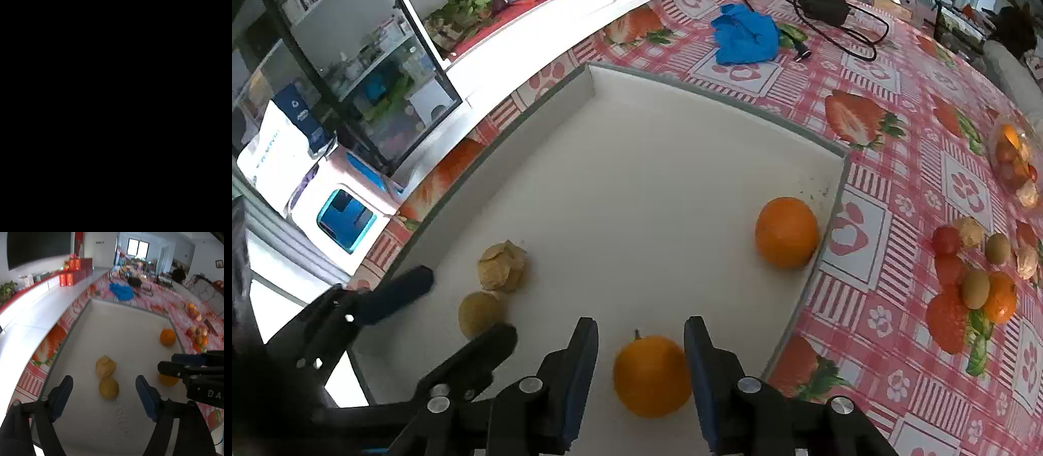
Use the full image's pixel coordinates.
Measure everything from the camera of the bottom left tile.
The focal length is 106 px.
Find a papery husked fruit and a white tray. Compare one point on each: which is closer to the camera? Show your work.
Papery husked fruit: at (105, 368), depth ≈ 13.3 cm
White tray: at (124, 304), depth ≈ 23.5 cm
Comparison: 13.3 < 23.5
Closer: papery husked fruit
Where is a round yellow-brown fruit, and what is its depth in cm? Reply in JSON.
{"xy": [108, 388], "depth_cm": 12.0}
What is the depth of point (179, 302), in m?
0.441
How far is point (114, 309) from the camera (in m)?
0.243
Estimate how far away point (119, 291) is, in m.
0.343
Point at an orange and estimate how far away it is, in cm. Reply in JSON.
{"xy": [167, 381], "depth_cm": 13.4}
